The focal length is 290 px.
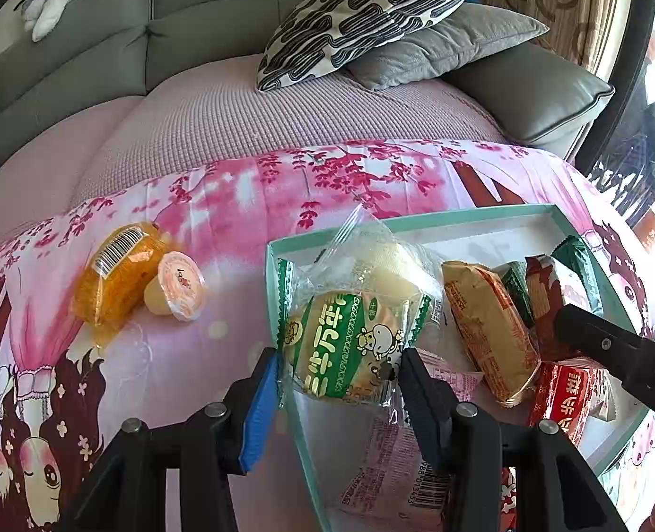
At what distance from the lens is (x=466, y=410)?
72 mm

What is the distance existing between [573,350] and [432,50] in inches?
18.79

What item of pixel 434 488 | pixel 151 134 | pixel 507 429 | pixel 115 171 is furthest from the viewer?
pixel 151 134

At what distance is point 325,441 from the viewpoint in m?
0.142

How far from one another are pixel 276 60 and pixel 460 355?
46.7 cm

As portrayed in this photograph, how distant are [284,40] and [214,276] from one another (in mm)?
400

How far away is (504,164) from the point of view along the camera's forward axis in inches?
12.03

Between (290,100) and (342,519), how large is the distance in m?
0.456

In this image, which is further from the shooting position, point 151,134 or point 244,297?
point 151,134

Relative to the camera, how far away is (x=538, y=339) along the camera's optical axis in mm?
127

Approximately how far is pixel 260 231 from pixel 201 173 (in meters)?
0.120

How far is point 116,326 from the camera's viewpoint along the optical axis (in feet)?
0.561

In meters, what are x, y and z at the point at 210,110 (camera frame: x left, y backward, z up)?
(0.176, -0.364, 0.234)

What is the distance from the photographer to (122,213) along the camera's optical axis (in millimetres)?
246

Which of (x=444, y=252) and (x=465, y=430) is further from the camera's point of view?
(x=444, y=252)

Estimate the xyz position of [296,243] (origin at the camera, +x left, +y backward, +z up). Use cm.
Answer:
(2.1, -19.3, 1.5)

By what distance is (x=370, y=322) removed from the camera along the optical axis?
0.115 metres

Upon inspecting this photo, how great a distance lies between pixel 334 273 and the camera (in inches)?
6.15

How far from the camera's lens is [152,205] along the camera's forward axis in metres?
0.252

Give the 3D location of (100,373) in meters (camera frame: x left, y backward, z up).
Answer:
(0.170, -0.155, -0.076)

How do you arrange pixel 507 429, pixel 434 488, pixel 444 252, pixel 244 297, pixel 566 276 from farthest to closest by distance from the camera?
pixel 444 252
pixel 244 297
pixel 566 276
pixel 434 488
pixel 507 429

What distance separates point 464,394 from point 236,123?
386mm

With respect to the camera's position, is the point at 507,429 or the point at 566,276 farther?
the point at 566,276
